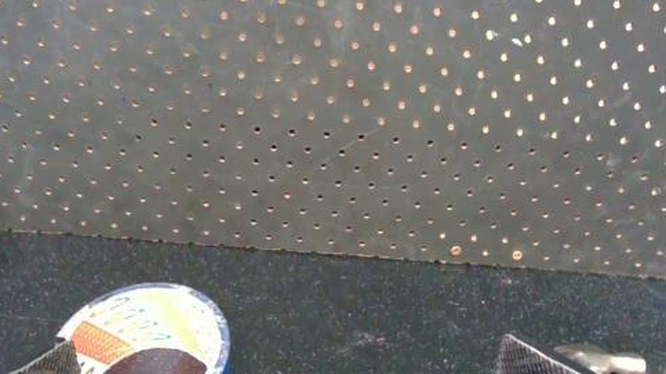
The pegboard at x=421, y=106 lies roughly 262 millimetres from the fingertips.
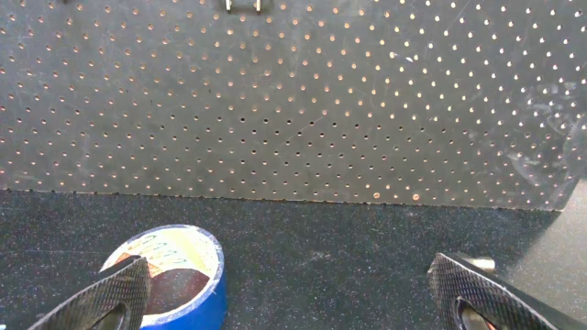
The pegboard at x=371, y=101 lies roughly 264 millimetres from the fingertips.
